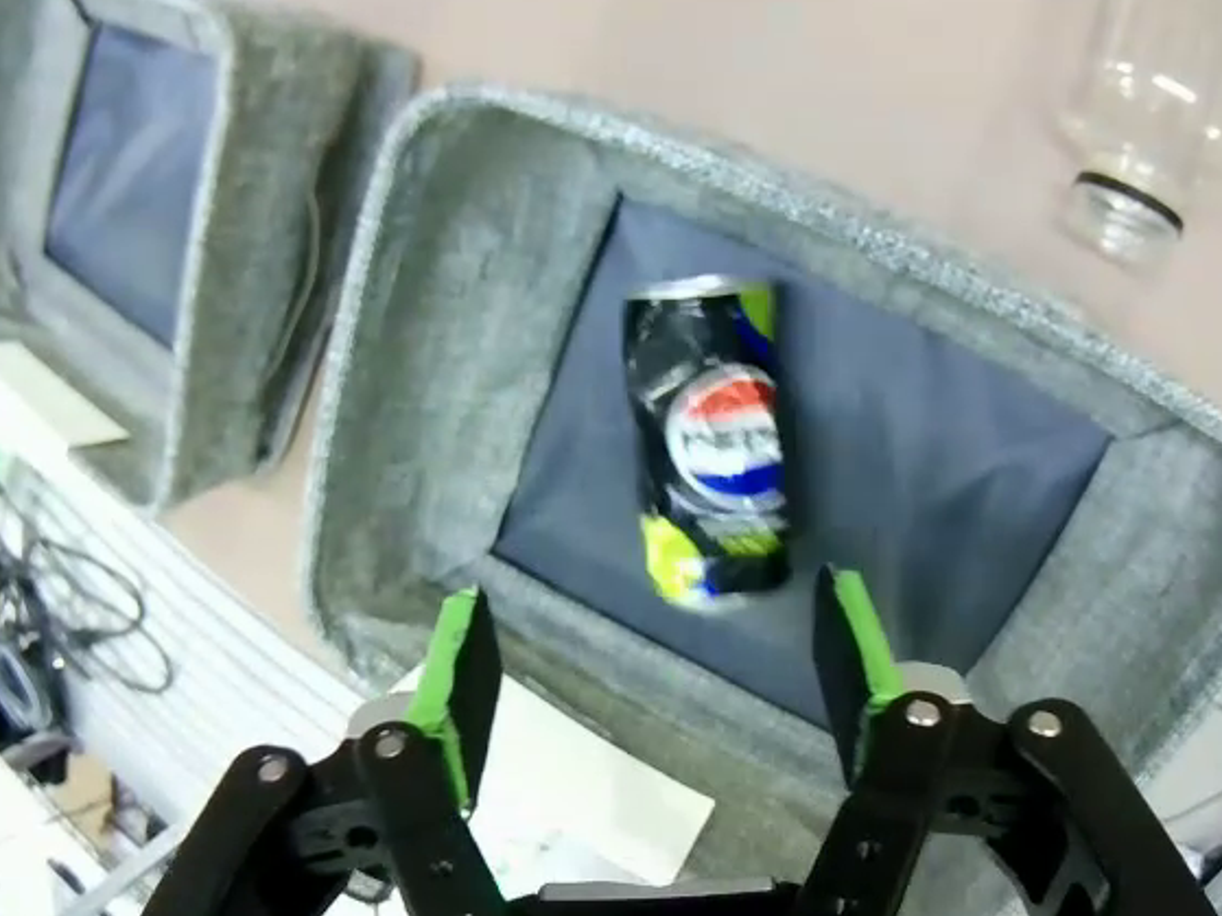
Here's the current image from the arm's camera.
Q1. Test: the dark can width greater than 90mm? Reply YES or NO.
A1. NO

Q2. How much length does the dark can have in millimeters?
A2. 112

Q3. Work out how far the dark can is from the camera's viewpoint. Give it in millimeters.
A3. 258

